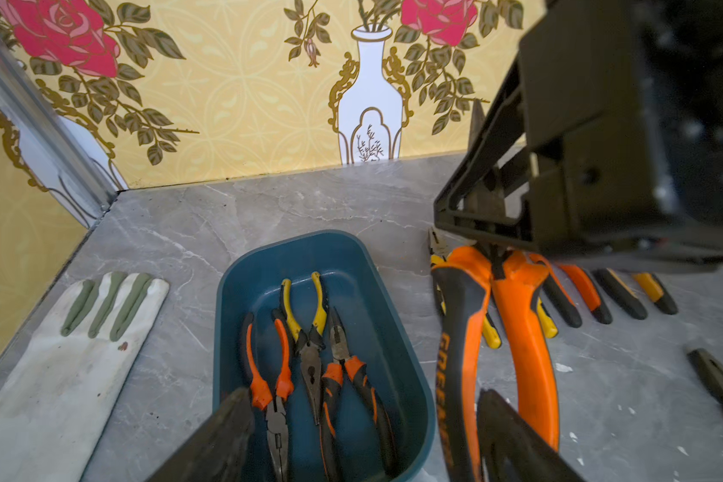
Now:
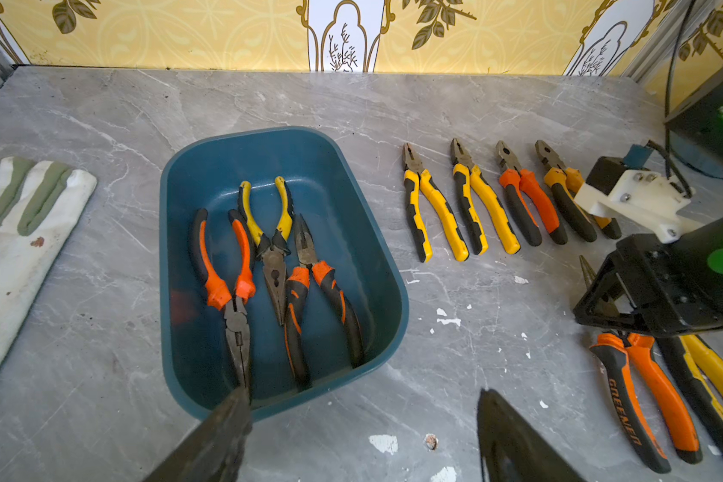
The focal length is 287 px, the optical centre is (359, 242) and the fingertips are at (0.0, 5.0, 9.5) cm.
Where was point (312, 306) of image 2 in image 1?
[345, 404]
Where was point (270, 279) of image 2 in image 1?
[307, 376]
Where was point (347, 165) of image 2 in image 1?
[372, 263]
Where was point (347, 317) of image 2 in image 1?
[378, 417]
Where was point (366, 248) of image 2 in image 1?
[392, 340]
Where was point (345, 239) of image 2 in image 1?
[375, 330]
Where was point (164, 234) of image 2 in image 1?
[218, 336]
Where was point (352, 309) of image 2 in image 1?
[383, 407]
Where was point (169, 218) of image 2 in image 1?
[223, 321]
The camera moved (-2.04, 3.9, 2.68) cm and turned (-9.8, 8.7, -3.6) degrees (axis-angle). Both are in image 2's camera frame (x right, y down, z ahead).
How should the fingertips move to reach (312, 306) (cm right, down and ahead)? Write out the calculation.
Match in image 1: (345, 404)
Lens distortion: small, but non-square pixels can throw off triangulation
Depth by eye ≈ 26.6 cm
Right of the camera ≈ -4.4 cm
Down from the camera ≈ 5.6 cm
Offset = (right, down, depth) - fingertips = (-4.4, 5.6, 26.6) - (0.0, 5.0, 9.5) = (-4.4, 0.6, 17.1) cm
Between the fingers? no
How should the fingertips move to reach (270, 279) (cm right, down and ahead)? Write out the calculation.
Match in image 1: (307, 376)
Lens distortion: small, but non-square pixels can throw off triangulation
Depth by eye ≈ 26.9 cm
Right of the camera ≈ -8.3 cm
Down from the camera ≈ 3.3 cm
Offset = (right, down, depth) - fingertips = (-8.3, 3.3, 26.9) - (0.0, 5.0, 9.5) = (-8.3, -1.7, 17.4) cm
Between the fingers? no
